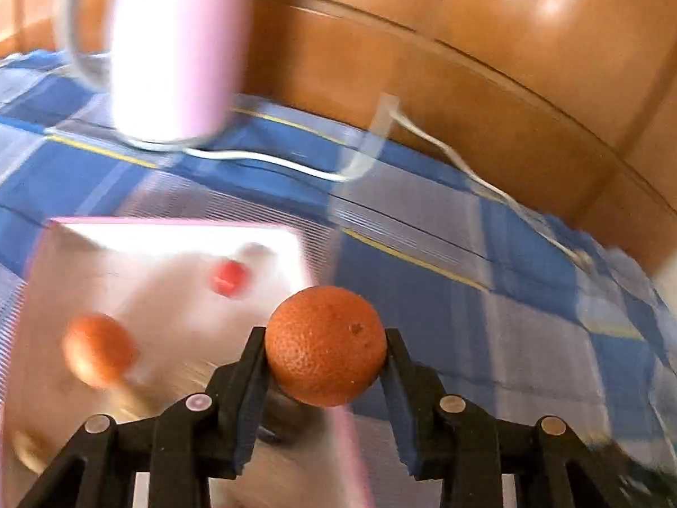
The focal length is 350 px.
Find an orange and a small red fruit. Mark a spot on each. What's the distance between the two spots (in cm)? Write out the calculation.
Orange: pixel (327, 346), depth ≈ 9.2 cm
Small red fruit: pixel (228, 279), depth ≈ 21.7 cm
Difference across the image ≈ 6.2 cm
Depth difference = 21.7 - 9.2 = 12.5 cm
Straight-line distance = √(difference across the image² + depth difference²) = √(6.2² + 12.5²) = 14.0 cm
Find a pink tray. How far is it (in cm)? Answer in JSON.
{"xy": [169, 223], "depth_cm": 22.4}
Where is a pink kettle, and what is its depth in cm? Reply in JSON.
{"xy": [175, 28], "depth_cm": 23.5}
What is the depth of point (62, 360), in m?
0.159
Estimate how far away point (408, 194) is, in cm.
39.2
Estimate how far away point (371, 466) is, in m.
0.180
